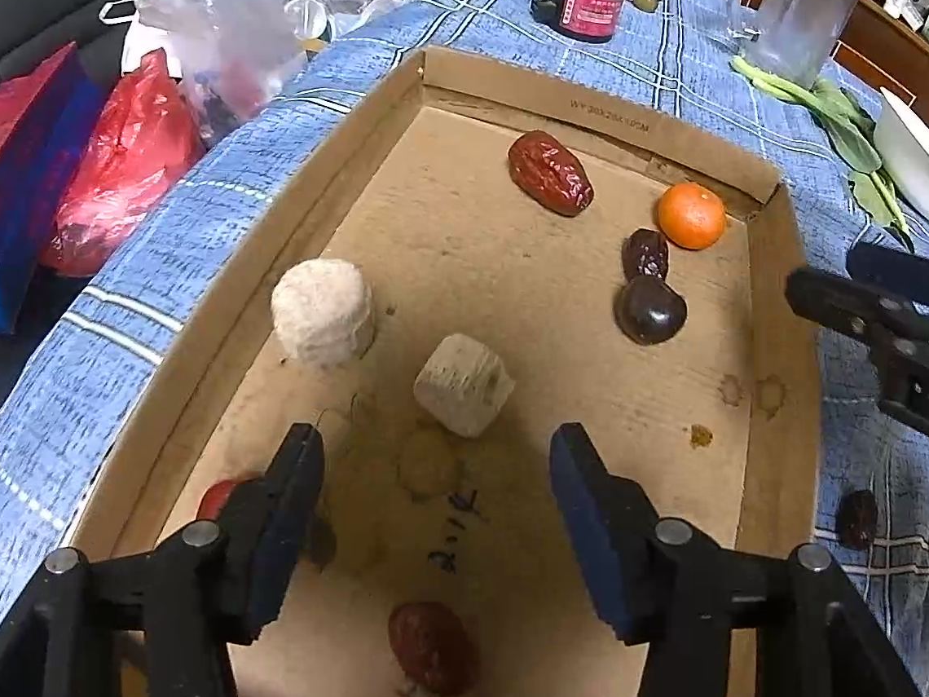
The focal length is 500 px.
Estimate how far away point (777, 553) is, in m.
0.124
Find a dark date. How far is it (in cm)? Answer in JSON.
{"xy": [547, 171], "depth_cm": 21.1}
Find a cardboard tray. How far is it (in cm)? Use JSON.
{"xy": [710, 417], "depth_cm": 17.3}
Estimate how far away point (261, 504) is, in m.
0.084
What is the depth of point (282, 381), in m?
0.169
